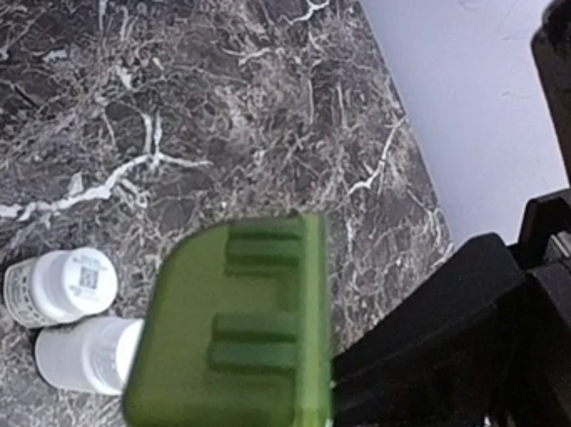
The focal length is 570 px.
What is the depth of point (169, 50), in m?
0.353
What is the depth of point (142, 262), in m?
0.295
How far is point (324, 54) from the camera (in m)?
0.514
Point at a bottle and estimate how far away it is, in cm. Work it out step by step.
Location: (52, 289)
Endpoints: (53, 253), (67, 322)
Apparent size = √((67 - 53)² + (322 - 253)²) = 70 px
Actual size ≈ 2.7 cm
Distance = focal length · actual size / apparent size = 570 · 2.7 / 70 = 22.0 cm
